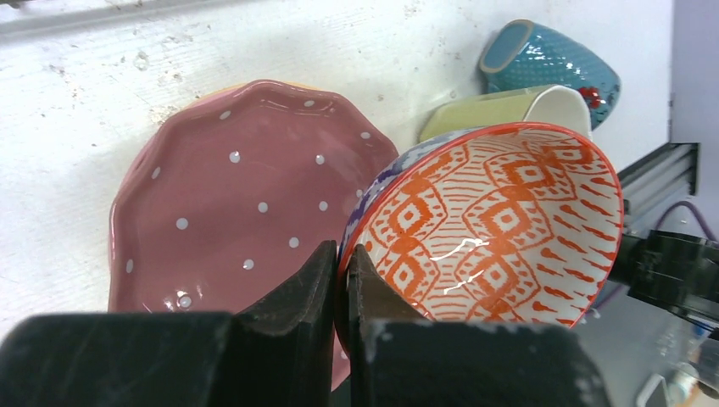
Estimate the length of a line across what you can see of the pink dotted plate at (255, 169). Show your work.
Actual size ≈ 16.3 cm
Opposite edges: (111, 285), (352, 106)
Apparent size = √((352 - 111)² + (285 - 106)²) = 300 px
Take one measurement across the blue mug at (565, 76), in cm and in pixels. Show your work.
Actual size ≈ 12.1 cm
Opposite edges: (487, 48), (618, 95)
Apparent size = √((618 - 487)² + (95 - 48)²) = 139 px
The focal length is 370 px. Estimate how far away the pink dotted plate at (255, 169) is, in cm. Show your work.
Distance from the camera = focal length · actual size / apparent size = 370 · 16.3 / 300 = 20.1 cm
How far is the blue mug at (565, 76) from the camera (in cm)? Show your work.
Distance from the camera = focal length · actual size / apparent size = 370 · 12.1 / 139 = 32.2 cm
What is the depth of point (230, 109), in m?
0.196
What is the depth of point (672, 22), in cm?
50.9
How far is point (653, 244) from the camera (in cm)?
39.8
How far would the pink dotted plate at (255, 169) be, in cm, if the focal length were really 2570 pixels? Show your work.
Distance from the camera = focal length · actual size / apparent size = 2570 · 16.3 / 300 = 139.6 cm
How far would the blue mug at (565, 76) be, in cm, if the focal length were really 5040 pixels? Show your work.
Distance from the camera = focal length · actual size / apparent size = 5040 · 12.1 / 139 = 438.7 cm
